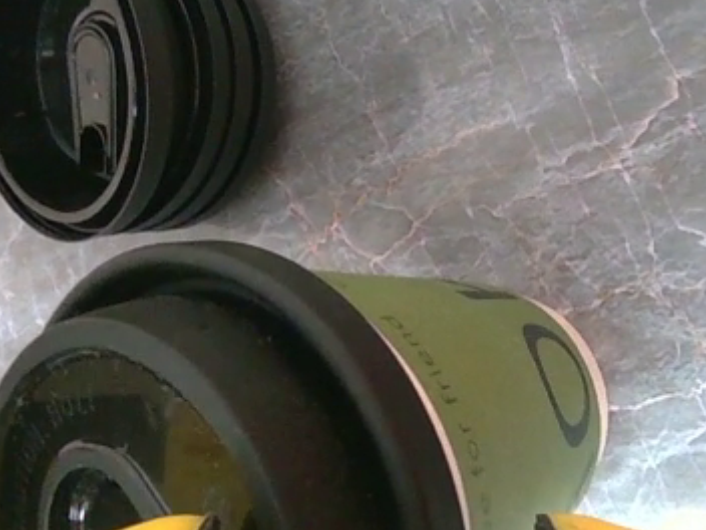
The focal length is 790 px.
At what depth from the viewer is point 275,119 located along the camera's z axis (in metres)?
0.246

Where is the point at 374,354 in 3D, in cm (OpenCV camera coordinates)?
(0.3, 1.1, 10.2)

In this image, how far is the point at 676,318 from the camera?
179 mm

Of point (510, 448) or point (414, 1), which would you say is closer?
point (510, 448)

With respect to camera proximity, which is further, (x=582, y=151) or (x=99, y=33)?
(x=99, y=33)

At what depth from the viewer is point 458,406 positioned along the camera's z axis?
0.375ft

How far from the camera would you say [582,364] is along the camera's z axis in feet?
0.593

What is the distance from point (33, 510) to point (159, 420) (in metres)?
0.039

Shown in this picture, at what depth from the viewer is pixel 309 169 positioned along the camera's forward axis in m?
0.239

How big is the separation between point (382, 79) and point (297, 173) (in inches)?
1.59

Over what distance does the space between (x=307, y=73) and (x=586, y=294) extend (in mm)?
107

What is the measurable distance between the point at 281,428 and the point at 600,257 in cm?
12.0

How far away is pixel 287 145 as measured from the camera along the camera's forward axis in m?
0.244

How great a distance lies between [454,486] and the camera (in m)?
0.099

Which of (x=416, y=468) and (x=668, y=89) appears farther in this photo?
(x=668, y=89)

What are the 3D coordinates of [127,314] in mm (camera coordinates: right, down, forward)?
(-31, 7, 108)

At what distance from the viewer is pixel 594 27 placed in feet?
0.614
